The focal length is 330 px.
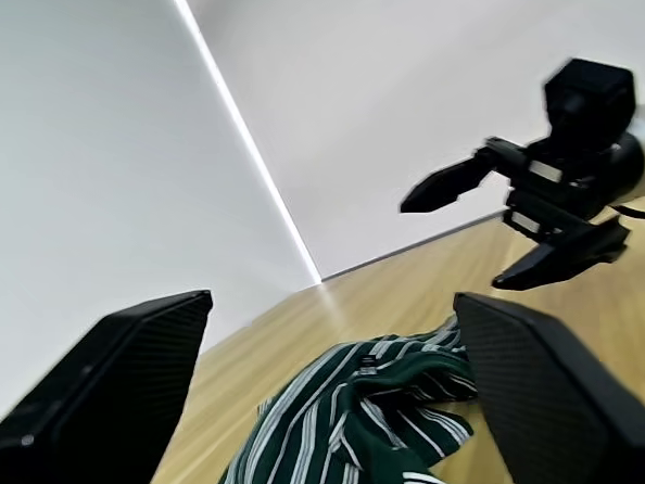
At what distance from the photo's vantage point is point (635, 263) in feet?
1.037

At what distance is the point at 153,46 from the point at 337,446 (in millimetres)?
1113

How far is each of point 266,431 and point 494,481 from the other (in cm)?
14.9

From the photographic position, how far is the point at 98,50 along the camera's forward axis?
836 millimetres

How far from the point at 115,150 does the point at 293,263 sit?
549 mm

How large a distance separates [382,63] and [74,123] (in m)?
0.737

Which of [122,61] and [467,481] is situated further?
[122,61]

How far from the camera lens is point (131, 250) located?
0.736 m

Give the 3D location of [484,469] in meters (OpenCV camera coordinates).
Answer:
(0.094, 0.131, 0.181)

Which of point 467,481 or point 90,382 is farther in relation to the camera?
point 467,481

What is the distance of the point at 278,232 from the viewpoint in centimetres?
104.9

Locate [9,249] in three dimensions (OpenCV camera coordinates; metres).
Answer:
(-0.552, 0.013, 0.583)

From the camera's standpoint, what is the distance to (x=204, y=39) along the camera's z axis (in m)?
1.092

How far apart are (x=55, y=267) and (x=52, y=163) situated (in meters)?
0.216

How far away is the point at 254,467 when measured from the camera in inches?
8.42

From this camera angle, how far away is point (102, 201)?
725 millimetres

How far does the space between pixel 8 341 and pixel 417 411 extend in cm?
67.6

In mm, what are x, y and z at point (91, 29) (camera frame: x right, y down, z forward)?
(-566, -520, 842)

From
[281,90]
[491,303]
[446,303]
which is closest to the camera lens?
[491,303]

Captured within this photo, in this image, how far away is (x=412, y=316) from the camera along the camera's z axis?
44.4 cm

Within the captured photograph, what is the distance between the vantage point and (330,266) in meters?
1.076

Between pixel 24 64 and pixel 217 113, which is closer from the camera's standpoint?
pixel 24 64

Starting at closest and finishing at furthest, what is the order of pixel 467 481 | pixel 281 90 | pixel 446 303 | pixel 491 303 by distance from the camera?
pixel 491 303, pixel 467 481, pixel 446 303, pixel 281 90
